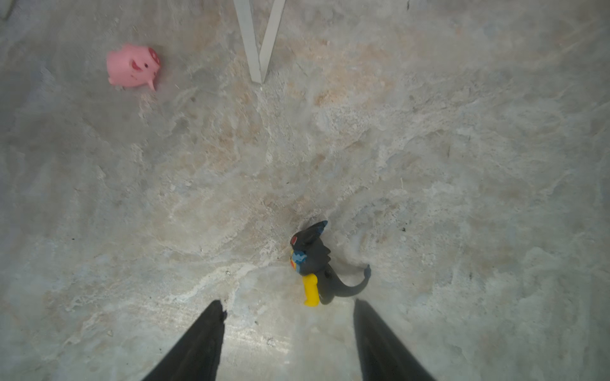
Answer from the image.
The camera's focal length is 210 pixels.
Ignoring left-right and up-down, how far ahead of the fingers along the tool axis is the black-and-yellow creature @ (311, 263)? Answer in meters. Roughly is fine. 0.07 meters
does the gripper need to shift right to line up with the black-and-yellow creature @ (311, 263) yes
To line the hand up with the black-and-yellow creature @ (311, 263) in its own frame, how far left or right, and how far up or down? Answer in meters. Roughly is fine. right by 0.02 meters, down by 0.04 meters
